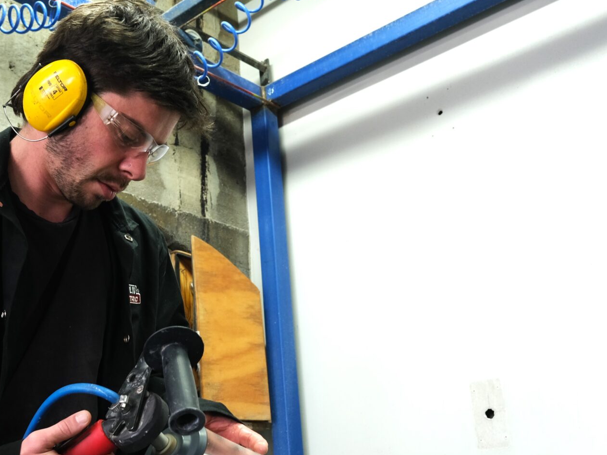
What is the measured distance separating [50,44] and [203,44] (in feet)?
7.49

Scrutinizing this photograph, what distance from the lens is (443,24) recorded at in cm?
296

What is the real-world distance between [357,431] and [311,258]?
76cm

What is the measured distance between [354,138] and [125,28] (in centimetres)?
203

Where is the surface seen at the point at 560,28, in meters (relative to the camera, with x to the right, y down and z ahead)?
(0.89, -0.70, 2.81)

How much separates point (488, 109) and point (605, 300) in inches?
32.3

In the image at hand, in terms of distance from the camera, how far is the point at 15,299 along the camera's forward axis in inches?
45.2

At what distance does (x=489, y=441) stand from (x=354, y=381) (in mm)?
590

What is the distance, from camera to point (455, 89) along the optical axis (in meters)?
3.00

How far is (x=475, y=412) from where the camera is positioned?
8.79 ft

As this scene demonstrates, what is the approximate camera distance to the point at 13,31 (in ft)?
8.00

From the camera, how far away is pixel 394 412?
9.42 ft

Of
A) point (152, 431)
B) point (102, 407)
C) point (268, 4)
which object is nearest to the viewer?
point (152, 431)

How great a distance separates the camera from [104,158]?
4.21 ft

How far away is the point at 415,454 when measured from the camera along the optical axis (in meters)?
2.78

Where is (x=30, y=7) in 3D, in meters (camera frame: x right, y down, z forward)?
(-0.91, -0.74, 2.45)

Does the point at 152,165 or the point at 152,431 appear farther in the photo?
the point at 152,165

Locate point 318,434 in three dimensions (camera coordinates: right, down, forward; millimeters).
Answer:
(58, 848, 3075)

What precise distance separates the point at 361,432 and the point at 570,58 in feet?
5.12

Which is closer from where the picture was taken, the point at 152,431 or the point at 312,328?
the point at 152,431

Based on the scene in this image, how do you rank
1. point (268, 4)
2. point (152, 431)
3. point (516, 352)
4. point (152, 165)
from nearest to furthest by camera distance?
1. point (152, 431)
2. point (516, 352)
3. point (152, 165)
4. point (268, 4)

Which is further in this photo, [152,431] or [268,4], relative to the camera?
[268,4]

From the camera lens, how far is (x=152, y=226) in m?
1.56
